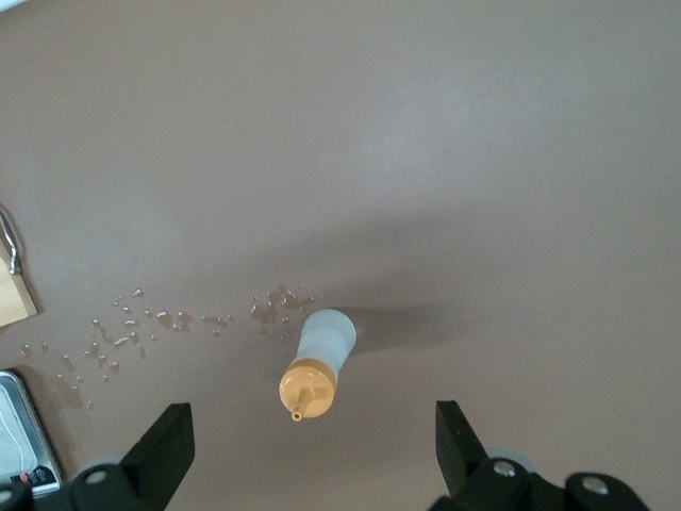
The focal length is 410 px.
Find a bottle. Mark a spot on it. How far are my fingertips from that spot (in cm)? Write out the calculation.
Where the fingertips would meet: pixel (315, 407), depth: about 16.4 cm
Bottle: pixel (316, 362), depth: about 40.2 cm
Forward = object depth - fingertip depth = 40.2 - 16.4 = 23.8 cm
Right of the fingertips: about -1.5 cm
Down from the fingertips: about 4.3 cm
Straight-line distance = sqrt(forward^2 + right^2 + down^2) = sqrt(23.8^2 + (-1.5)^2 + 4.3^2) = 24.2 cm
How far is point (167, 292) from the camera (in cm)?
56.4
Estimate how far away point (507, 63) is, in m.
0.464
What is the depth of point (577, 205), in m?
0.483
